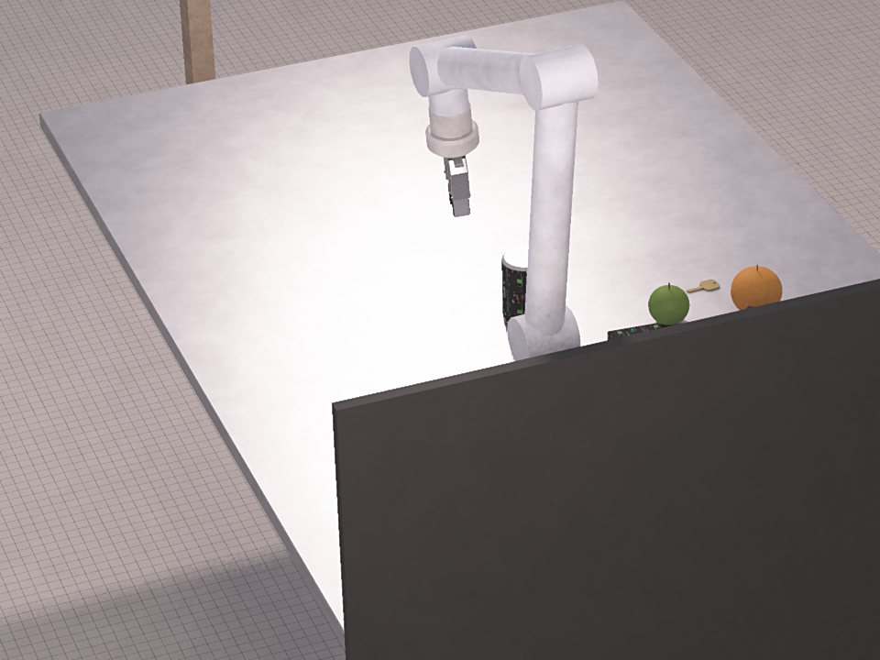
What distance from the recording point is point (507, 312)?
15.989 ft

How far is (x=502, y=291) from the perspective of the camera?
15.979ft

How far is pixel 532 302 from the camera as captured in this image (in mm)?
4489

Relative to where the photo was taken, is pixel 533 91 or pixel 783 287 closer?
pixel 533 91

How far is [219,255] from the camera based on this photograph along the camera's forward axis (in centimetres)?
509.6

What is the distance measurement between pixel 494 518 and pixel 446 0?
387.1cm

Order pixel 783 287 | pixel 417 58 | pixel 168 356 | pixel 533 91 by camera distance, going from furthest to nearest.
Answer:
pixel 168 356 > pixel 783 287 > pixel 417 58 > pixel 533 91

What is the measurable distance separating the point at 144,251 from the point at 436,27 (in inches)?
107.85

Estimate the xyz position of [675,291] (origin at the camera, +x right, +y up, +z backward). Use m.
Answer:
(0.363, 0.059, -4.844)

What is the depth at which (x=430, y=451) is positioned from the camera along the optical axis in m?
4.056

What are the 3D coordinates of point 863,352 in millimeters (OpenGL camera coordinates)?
(573, -30, -4237)

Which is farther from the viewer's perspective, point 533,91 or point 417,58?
point 417,58

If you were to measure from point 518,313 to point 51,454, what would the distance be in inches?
62.92

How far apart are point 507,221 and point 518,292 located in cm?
34.6

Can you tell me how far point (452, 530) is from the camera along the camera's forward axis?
413.3cm

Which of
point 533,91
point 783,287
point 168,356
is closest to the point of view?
point 533,91

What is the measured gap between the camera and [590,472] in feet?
13.678

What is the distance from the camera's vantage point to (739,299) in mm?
4856

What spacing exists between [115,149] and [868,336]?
5.503ft

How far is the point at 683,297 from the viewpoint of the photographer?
190.74 inches

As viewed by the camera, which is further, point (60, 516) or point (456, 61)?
point (60, 516)

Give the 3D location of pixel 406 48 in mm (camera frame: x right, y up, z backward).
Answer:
(-61, 514, -5721)

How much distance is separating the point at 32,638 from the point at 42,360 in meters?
0.951
